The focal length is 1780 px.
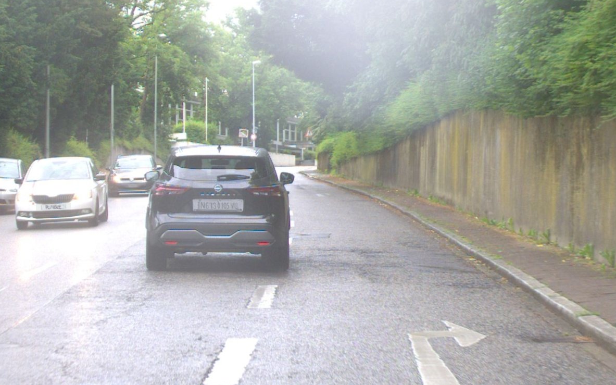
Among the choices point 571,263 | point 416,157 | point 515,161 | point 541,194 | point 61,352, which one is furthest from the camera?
point 416,157

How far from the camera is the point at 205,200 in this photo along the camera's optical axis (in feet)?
71.1

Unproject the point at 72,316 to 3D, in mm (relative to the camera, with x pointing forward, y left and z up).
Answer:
(16497, 2177, -1138)

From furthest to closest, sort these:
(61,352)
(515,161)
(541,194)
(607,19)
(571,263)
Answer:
(515,161), (541,194), (571,263), (607,19), (61,352)

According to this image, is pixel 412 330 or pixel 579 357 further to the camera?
pixel 412 330

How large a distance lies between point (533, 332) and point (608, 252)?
7713 millimetres

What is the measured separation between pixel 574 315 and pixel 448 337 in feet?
7.32

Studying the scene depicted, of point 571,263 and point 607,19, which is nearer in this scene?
point 607,19

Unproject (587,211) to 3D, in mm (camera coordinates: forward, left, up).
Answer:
(24854, -3885, -260)

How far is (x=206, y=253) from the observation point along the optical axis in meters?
21.8

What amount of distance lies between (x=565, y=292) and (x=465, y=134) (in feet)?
90.0

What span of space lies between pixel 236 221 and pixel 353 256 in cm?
498

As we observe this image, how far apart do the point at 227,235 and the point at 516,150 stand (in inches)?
547

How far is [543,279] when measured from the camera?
2022 centimetres

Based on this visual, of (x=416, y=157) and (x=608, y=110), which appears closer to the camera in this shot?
(x=608, y=110)

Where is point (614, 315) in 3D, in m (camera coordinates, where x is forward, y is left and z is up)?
(15.75, -2.70, -1.08)

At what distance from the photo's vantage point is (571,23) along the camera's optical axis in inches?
975

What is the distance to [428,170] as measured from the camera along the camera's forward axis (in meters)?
58.2

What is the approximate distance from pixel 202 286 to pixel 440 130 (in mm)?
34085

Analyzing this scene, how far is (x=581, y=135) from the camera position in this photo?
84.0 feet

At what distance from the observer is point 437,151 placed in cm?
5470

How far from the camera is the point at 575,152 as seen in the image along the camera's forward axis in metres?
26.2

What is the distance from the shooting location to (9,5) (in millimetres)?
50687
